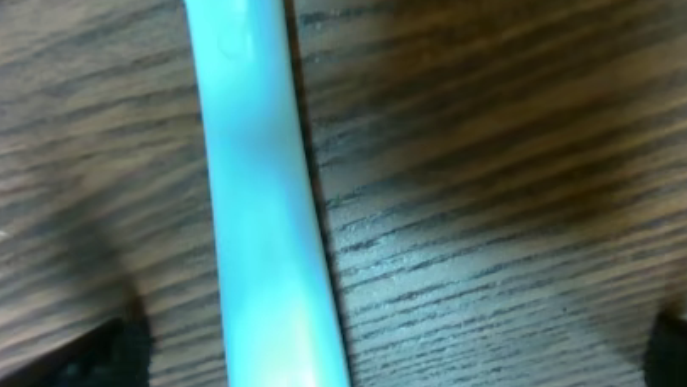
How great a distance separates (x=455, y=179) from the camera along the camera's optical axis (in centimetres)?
8.2

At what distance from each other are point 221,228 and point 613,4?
6.4cm

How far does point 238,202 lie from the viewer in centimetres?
8.3

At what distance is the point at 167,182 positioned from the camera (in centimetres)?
8.7

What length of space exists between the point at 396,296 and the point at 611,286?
0.036 metres

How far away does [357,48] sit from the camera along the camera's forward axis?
73 millimetres

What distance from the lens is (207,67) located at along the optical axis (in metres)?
0.074

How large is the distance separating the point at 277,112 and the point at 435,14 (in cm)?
2.5

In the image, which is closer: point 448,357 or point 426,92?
point 426,92

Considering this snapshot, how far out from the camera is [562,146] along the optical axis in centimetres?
7.7

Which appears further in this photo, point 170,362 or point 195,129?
point 170,362

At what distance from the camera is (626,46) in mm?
69

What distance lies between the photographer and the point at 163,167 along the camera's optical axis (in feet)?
0.281

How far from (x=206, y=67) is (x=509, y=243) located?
0.173 ft

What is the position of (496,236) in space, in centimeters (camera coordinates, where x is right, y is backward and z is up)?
(2.4, -8.6, -0.7)

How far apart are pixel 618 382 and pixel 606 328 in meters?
0.014

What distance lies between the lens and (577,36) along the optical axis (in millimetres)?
69

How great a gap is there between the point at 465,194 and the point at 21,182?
6.9 cm

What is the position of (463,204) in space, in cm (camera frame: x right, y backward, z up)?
(1.9, -8.4, -0.2)

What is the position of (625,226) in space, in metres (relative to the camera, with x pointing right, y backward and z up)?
(0.044, -0.083, -0.005)
